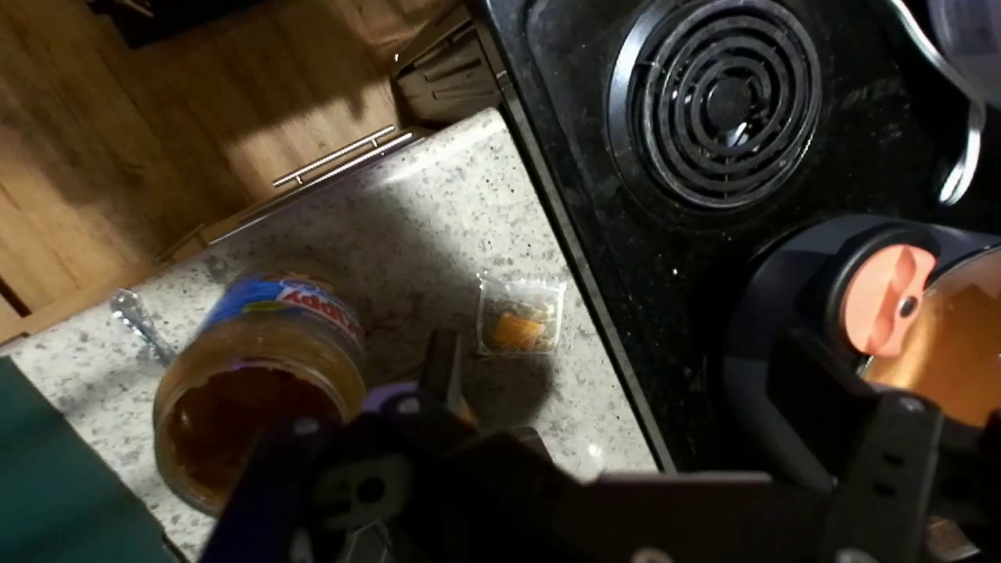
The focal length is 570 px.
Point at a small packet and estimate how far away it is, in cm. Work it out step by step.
Location: (519, 315)
Edge pixels: (478, 313), (560, 321)
Size in the image = √((560 − 478)² + (321 − 313)²) = 82 px
Actual size ≈ 7.1 cm
Depth = focal length × actual size / size in the image = 570 × 7.1 / 82 = 49.4 cm
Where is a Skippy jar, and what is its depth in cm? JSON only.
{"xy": [266, 325], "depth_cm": 28.0}
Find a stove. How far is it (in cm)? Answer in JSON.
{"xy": [724, 120], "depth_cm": 42.0}
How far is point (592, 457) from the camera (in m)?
0.535
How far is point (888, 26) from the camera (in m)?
0.444
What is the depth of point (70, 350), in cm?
39.1
